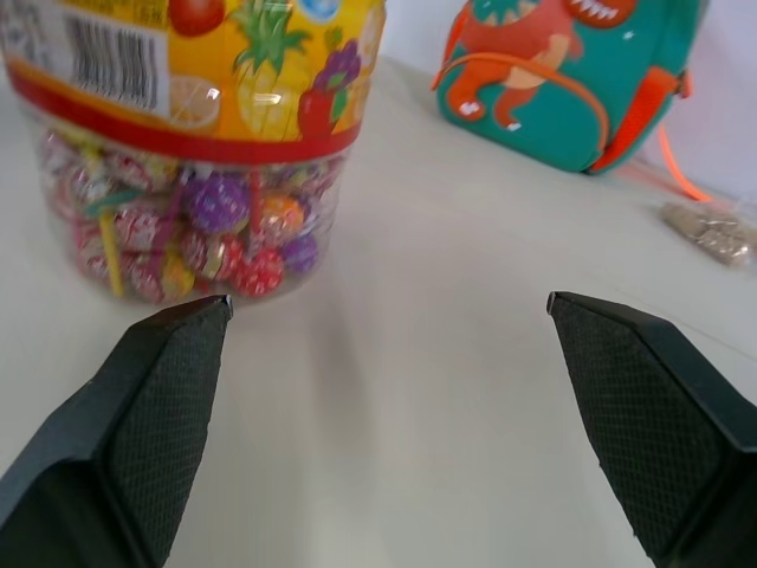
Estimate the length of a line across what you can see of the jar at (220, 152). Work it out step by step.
Real size ≈ 11.7 cm
Edges: (38, 152), (348, 152)
Apparent size = 348 - 38 = 310 px
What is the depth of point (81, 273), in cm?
21.8
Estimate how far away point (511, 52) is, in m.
0.487
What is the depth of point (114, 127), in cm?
14.8
